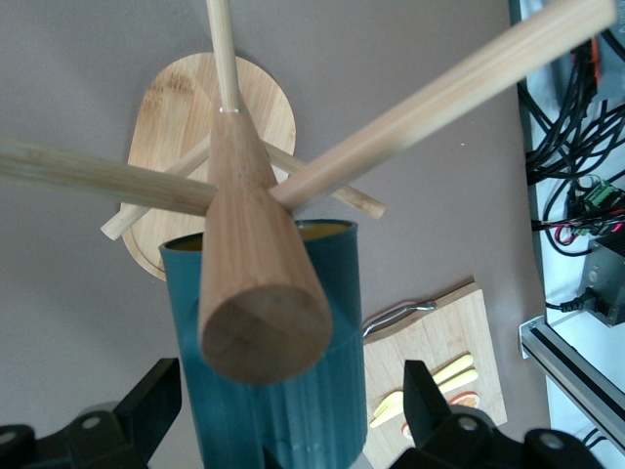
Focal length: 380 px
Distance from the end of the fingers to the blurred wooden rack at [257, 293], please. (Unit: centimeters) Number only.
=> 11.4
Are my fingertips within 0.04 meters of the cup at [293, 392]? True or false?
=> False.
